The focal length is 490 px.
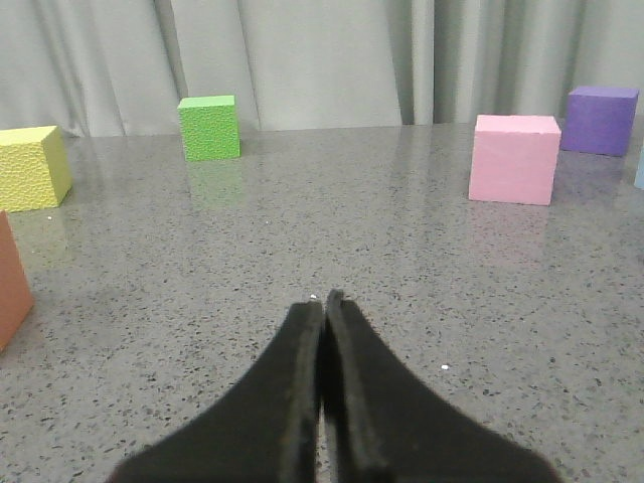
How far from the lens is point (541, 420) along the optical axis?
0.656 ft

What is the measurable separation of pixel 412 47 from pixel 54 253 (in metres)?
0.503

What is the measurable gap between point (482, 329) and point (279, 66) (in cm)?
50.7

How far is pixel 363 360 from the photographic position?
88 millimetres

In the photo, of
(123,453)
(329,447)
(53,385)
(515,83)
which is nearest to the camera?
(329,447)

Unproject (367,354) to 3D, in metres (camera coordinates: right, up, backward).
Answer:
(0.008, -0.025, -0.090)

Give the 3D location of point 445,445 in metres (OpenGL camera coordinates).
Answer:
(0.015, -0.028, -0.063)

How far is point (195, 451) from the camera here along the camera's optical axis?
6.0 centimetres

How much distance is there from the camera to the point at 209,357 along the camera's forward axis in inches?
9.62

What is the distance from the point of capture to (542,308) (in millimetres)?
271

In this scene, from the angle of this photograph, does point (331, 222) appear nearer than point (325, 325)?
No

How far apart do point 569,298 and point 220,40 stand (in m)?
0.517

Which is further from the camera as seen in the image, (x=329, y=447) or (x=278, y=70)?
(x=278, y=70)

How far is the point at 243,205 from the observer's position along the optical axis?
0.429 m

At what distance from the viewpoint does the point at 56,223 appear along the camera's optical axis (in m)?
0.409

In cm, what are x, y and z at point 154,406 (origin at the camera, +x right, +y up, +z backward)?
(-7.3, -8.1, -21.6)

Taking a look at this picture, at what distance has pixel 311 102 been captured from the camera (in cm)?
67.9

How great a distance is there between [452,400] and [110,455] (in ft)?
0.457

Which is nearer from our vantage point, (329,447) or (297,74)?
(329,447)

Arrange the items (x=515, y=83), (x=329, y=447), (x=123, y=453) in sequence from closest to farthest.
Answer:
(x=329, y=447) → (x=123, y=453) → (x=515, y=83)

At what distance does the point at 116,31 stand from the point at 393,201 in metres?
0.441

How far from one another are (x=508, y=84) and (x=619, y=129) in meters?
0.228

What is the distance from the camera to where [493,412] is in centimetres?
20.5
